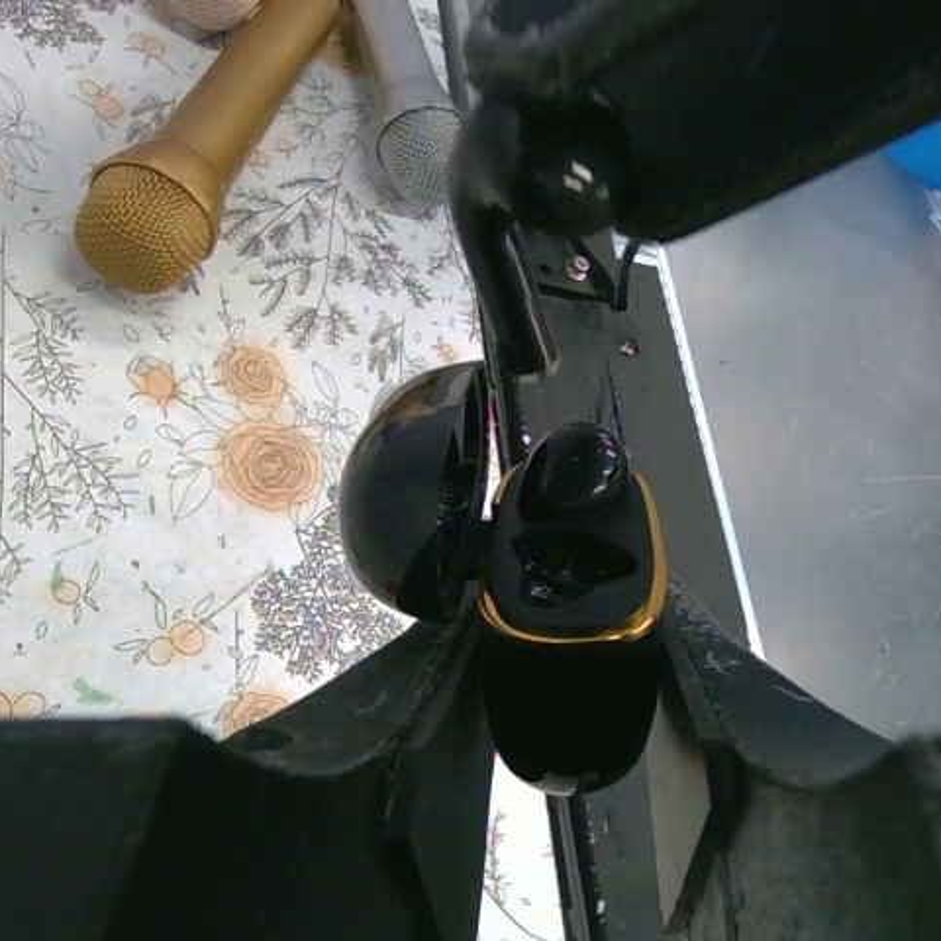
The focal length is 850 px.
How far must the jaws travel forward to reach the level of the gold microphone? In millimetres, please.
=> 190 mm.
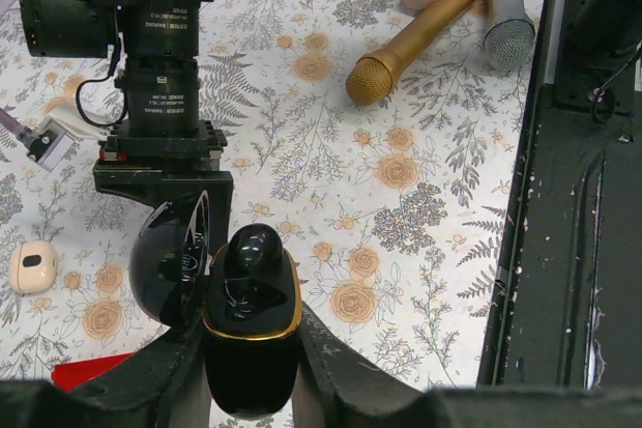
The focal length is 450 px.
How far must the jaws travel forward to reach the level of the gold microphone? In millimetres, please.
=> 354 mm.
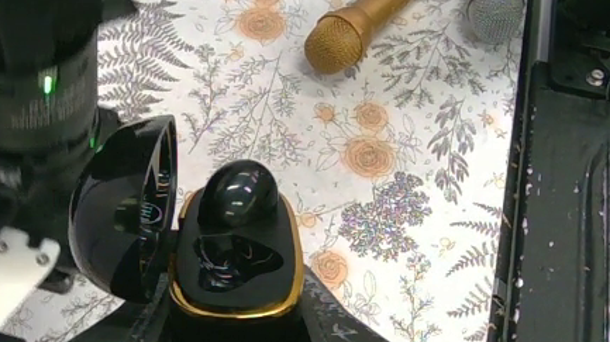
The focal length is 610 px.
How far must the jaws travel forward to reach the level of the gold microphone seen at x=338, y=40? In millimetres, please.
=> 339 mm.
